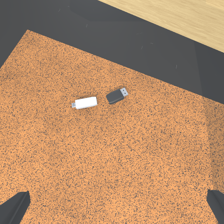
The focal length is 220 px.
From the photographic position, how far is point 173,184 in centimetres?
33.1

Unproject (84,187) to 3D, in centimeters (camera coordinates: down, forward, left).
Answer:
(11.5, 34.2, 4.1)

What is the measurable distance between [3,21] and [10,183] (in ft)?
1.062

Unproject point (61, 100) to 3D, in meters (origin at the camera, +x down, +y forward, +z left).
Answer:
(-0.019, 0.392, 0.087)

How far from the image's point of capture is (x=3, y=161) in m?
0.367

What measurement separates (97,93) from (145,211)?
201 mm

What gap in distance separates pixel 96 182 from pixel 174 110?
0.554ft

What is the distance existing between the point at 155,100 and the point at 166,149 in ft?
0.272

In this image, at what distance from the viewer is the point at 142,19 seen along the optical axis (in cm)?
43.2

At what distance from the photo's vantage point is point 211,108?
363 millimetres

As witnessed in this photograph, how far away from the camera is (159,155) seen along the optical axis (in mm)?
346

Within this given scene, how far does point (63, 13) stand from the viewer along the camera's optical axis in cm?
45.5

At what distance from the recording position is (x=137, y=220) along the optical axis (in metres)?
0.320

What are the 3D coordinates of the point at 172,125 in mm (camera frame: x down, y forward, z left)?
(21, 360, -98)

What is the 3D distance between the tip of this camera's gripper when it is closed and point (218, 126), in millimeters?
293

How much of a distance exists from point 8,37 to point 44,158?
260 millimetres

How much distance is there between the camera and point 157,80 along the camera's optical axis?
38.8 cm

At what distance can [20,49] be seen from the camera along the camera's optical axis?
1.429 feet

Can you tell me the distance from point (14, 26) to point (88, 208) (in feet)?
1.235
